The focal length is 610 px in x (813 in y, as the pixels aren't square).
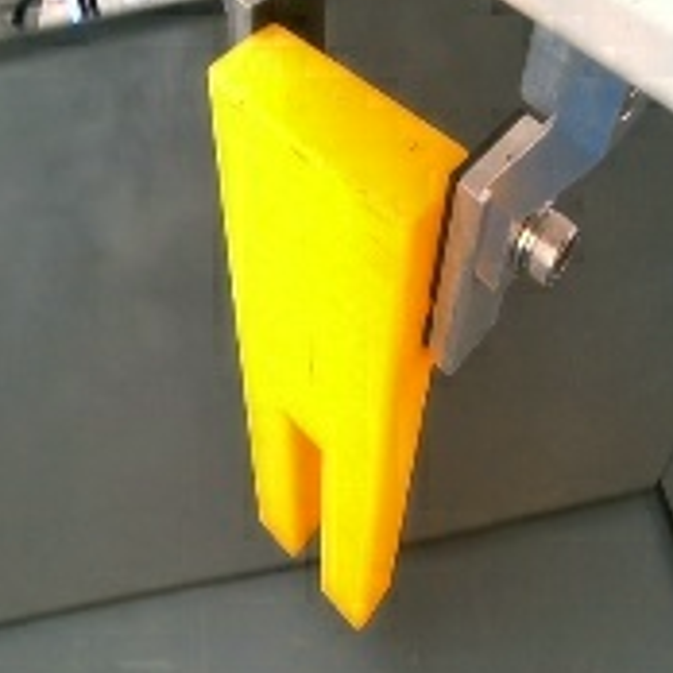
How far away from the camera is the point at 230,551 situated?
0.314 m

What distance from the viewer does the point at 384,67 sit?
0.287 m

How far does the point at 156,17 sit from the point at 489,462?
0.233m

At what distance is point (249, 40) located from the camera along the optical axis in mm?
135

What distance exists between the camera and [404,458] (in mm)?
167

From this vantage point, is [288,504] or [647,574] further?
[647,574]

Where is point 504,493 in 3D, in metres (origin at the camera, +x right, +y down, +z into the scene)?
(0.089, 0.062, 0.320)

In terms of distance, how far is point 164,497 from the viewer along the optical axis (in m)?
0.308

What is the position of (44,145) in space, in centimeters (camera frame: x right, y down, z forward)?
(-13.7, -6.8, 28.3)

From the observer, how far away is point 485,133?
293 millimetres

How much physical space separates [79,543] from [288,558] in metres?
0.109

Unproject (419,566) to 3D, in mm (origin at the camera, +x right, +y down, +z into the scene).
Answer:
(44, 92, 321)

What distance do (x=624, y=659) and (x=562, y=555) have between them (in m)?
0.046

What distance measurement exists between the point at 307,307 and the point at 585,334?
212 mm

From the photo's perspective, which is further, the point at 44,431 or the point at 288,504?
the point at 44,431

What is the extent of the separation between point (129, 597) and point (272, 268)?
9.17 inches

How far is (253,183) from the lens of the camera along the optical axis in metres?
0.134

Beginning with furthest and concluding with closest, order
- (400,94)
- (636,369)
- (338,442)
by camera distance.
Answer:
(636,369)
(400,94)
(338,442)

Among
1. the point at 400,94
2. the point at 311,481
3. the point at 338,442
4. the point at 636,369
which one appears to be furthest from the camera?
the point at 636,369

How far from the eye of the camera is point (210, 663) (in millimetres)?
303

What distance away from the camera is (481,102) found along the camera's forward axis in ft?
0.954

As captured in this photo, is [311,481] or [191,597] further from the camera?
[191,597]

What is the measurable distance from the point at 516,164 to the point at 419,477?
0.221 meters
